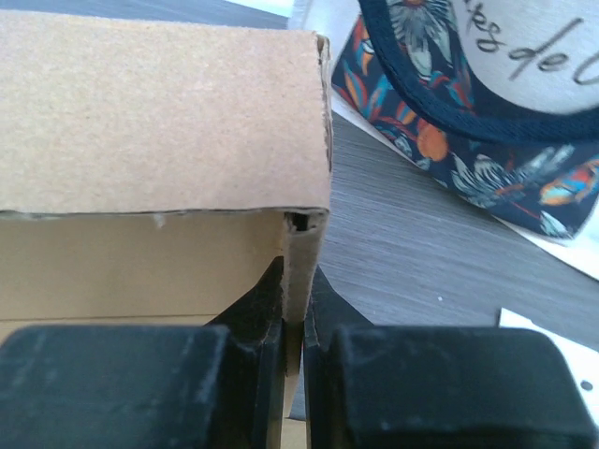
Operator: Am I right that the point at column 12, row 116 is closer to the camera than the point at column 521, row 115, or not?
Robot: yes
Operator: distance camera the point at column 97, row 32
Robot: I'd say 9.0 cm.
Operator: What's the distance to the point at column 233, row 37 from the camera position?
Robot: Approximately 9.3 cm.
